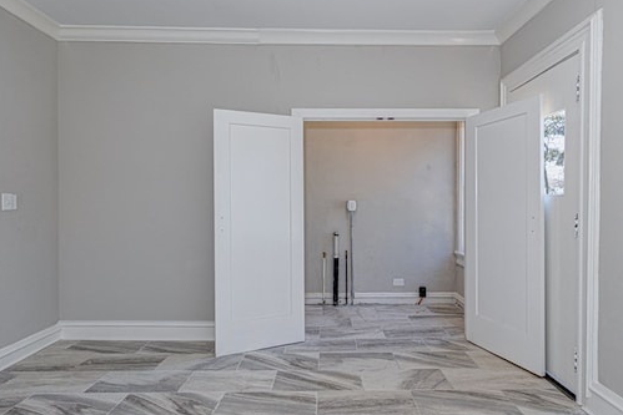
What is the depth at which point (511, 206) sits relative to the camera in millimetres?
3500

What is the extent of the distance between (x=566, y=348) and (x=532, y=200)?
96 cm

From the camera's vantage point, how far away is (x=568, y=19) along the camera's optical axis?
117 inches

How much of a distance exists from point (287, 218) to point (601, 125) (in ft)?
7.70

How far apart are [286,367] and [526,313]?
5.55 ft

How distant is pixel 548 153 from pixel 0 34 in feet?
12.4

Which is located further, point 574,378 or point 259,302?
point 259,302

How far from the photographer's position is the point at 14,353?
3.67 m

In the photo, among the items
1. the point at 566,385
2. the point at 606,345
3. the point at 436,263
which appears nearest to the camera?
the point at 606,345

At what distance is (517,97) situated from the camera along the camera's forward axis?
12.6 feet

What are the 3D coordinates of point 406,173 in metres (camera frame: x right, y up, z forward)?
(1.13, 0.40, 5.89)

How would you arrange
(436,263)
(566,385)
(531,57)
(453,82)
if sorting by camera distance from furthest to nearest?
(436,263) → (453,82) → (531,57) → (566,385)

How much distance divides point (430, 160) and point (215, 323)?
326 cm

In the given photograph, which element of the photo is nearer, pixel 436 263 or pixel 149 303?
pixel 149 303

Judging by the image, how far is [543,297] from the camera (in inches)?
126

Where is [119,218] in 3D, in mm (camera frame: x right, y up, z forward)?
(-1592, -94, 4247)

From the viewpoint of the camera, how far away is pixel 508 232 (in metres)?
3.52

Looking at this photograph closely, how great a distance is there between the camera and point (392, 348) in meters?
3.95

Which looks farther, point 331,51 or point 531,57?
point 331,51

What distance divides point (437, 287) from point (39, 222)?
411cm

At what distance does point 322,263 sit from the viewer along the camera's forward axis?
5895 mm

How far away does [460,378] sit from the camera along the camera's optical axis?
3235 millimetres

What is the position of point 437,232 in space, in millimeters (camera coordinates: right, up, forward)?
(1488, -295, 5847)
